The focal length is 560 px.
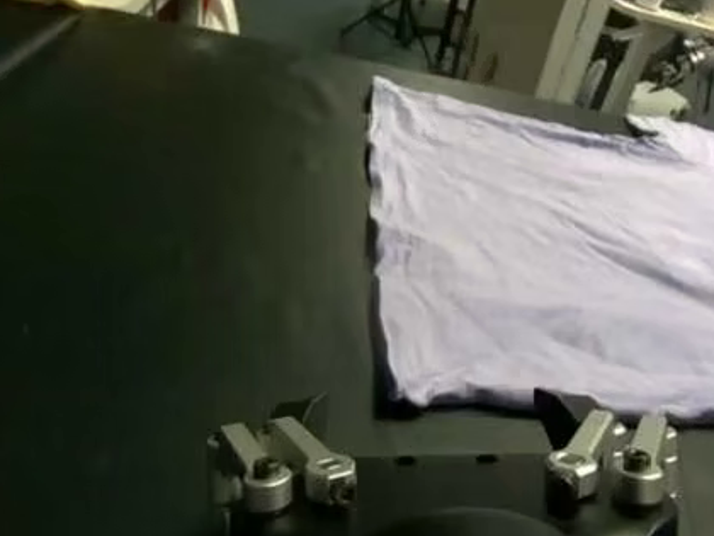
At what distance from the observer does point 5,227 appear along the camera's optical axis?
33.3 cm

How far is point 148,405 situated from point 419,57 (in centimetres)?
326.3

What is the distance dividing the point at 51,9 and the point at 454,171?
44.1 cm

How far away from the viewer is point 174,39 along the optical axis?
0.584m

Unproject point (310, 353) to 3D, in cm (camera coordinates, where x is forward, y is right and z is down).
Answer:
(29.6, -2.4, 4.4)

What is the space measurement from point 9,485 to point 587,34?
4.615 ft

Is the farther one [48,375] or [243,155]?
[243,155]

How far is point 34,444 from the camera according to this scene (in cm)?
23.5

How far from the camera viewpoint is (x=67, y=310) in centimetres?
29.2

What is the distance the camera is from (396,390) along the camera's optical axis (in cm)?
27.8

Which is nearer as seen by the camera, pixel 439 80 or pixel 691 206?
pixel 691 206

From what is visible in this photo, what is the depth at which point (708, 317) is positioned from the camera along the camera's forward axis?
367 mm

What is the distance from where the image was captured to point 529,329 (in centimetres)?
33.4

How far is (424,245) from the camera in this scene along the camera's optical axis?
1.258 feet

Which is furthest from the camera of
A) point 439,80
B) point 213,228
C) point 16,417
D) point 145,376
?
point 439,80

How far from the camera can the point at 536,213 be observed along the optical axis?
44.4 cm

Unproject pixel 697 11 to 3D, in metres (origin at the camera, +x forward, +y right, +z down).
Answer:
(1.389, 0.903, -0.680)

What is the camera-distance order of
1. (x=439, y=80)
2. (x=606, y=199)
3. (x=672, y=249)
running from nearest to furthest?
(x=672, y=249) → (x=606, y=199) → (x=439, y=80)

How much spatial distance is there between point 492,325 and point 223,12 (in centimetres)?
105.3

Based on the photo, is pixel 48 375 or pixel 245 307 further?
pixel 245 307

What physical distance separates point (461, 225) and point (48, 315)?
10.41 inches

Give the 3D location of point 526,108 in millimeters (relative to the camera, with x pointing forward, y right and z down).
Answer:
(624, 194, -183)

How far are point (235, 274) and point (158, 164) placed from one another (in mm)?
128
